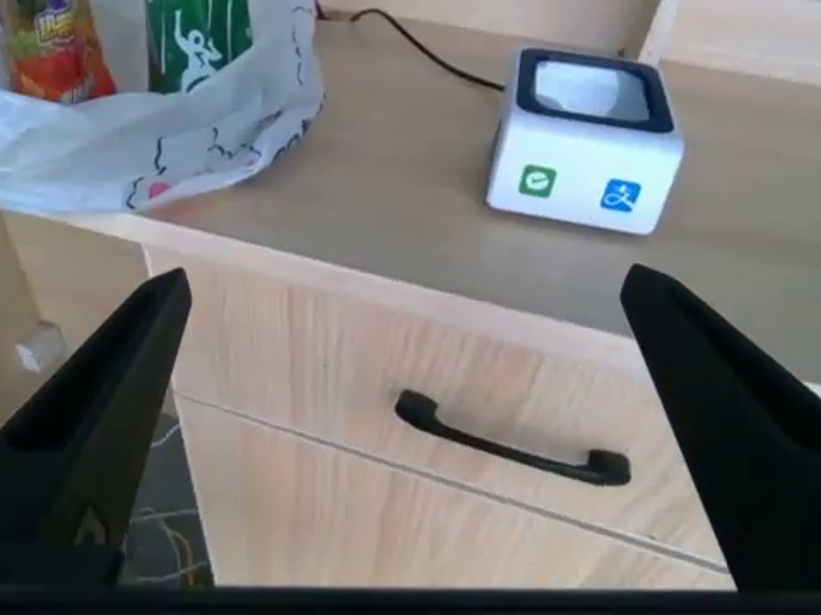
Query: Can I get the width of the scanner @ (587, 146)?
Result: I'd put it at 9.6 centimeters.
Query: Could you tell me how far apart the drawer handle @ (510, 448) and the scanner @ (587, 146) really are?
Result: 16.9 centimeters
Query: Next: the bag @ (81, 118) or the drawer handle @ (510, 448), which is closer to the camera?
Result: The bag, it seems.
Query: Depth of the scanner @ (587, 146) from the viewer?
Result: Approximately 29.9 centimeters.
